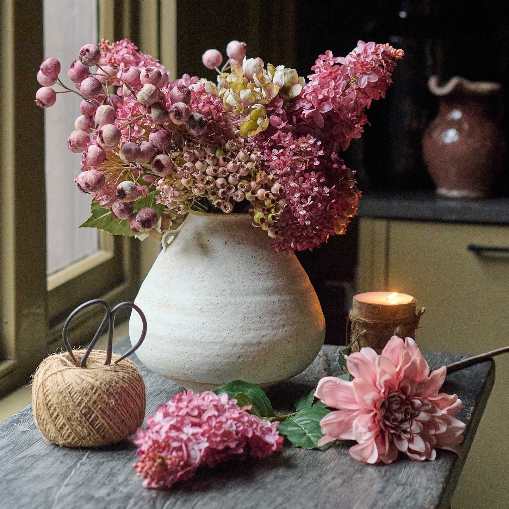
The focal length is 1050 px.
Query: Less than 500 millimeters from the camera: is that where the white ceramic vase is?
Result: no
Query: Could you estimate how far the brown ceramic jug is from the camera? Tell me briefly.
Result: Estimated at 2292 millimeters.
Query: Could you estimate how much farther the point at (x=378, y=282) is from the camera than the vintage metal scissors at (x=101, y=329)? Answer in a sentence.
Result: The point at (x=378, y=282) sits 1191 millimeters further back.
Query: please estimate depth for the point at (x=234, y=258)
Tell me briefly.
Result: Maybe 1192 millimeters.
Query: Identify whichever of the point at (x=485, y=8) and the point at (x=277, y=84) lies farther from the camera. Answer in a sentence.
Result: The farther one is the point at (x=485, y=8).
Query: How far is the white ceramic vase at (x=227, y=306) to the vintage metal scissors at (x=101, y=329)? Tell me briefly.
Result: Estimated: 150 millimeters.
